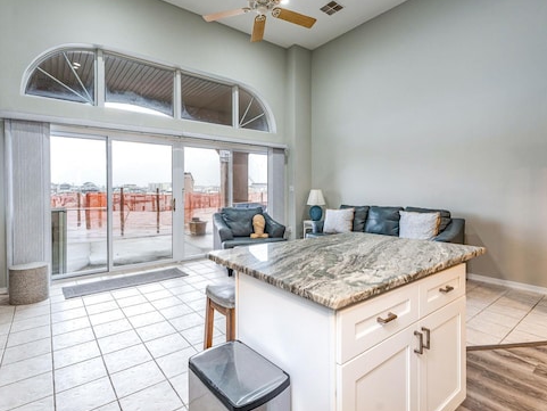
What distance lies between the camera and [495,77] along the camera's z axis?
12.4 feet

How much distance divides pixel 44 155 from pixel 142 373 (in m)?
2.98

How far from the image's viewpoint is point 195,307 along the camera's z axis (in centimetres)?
313

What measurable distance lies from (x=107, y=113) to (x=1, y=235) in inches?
77.0

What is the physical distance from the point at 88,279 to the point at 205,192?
2222 millimetres

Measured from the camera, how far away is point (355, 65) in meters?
5.37

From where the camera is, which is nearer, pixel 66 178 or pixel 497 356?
pixel 497 356

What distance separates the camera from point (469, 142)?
159 inches

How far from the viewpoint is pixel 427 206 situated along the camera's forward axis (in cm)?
449

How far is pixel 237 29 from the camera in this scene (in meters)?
5.26

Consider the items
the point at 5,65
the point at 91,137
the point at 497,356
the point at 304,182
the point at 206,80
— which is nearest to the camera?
the point at 497,356

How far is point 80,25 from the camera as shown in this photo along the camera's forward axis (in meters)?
3.81

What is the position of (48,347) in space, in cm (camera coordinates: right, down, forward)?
(-178, 112, 234)

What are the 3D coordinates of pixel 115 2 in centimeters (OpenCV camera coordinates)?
(-225, -287, 406)

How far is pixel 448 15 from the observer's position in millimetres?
4161

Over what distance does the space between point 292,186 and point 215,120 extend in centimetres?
199

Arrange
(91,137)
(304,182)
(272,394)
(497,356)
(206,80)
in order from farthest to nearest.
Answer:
(304,182) > (206,80) > (91,137) > (497,356) > (272,394)

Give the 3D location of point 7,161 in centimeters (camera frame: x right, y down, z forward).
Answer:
(-308, -52, 334)

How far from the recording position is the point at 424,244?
74.6 inches

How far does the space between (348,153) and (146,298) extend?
4096mm

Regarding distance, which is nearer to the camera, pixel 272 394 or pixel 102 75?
pixel 272 394

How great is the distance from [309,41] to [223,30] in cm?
172

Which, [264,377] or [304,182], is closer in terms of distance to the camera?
[264,377]
